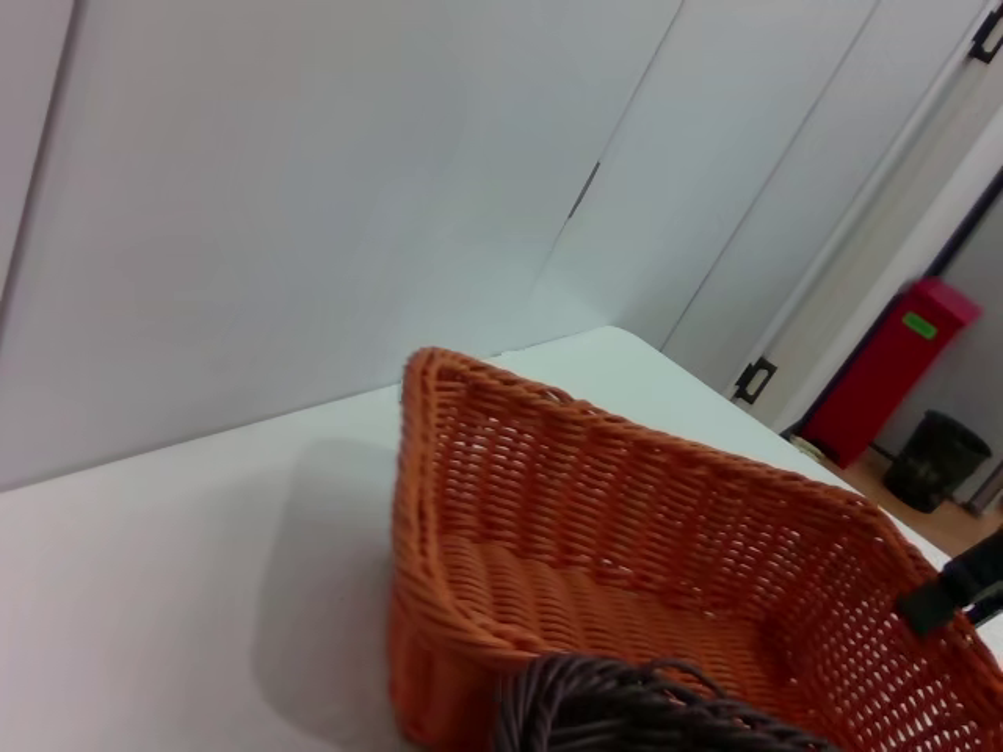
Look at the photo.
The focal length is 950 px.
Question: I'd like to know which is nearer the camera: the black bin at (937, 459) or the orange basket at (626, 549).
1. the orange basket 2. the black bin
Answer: 1. the orange basket

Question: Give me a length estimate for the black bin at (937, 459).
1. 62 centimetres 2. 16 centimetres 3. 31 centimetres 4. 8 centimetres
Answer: 3. 31 centimetres

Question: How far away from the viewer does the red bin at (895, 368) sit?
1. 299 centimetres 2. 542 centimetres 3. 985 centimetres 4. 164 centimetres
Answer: 1. 299 centimetres

